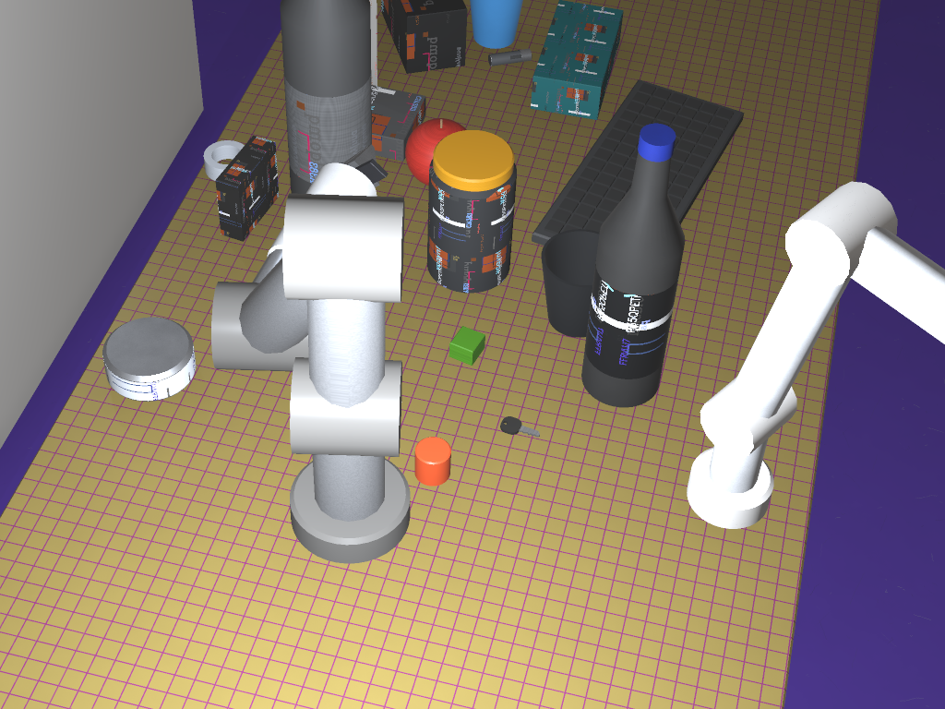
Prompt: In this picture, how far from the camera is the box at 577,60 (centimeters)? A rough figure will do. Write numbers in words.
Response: One hundred eighty-four centimetres.

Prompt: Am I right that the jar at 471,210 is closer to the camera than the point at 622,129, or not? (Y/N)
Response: Y.

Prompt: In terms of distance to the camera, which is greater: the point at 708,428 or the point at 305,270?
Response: The point at 708,428.

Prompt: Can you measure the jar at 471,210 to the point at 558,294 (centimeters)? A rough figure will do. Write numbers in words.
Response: Twelve centimetres.

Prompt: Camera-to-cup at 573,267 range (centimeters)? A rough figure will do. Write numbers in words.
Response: One hundred sixty-two centimetres.

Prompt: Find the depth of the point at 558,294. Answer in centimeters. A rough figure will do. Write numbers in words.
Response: One hundred fifty-six centimetres.

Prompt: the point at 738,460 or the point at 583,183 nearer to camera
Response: The point at 738,460.

